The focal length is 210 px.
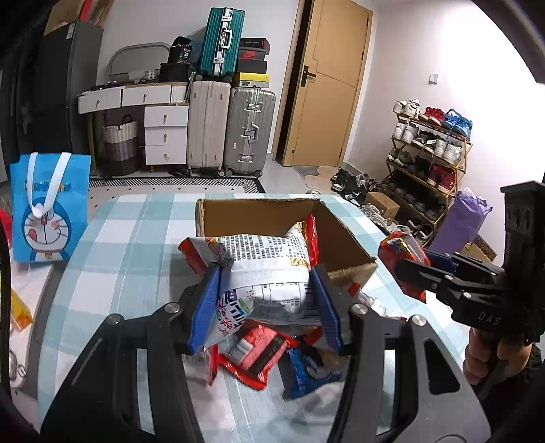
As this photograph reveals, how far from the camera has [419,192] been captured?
5.699 feet

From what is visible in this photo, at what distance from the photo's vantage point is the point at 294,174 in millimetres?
2495

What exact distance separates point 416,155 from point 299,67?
65.79 inches

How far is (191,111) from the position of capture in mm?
1720

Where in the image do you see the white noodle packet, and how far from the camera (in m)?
(266, 269), 0.099 m

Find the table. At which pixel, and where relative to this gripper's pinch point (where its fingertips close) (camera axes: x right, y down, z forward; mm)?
[129, 245], offset (-316, 38, 278)

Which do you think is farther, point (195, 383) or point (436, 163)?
point (436, 163)

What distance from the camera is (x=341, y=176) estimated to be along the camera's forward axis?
2.46m

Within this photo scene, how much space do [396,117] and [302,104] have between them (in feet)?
3.94

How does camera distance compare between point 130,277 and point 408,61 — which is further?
point 408,61

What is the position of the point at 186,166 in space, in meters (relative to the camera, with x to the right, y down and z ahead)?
(-0.831, -0.504, 2.054)

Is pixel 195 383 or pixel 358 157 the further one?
pixel 358 157

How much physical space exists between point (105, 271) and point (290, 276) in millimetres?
427

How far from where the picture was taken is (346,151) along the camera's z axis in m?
2.93

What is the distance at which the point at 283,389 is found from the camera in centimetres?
22.4

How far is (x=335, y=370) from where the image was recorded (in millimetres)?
229

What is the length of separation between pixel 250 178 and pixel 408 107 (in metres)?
1.86

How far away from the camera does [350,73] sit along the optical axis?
222.0 centimetres

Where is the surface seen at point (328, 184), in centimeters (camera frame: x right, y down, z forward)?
(74.8, -35.3, 243.1)
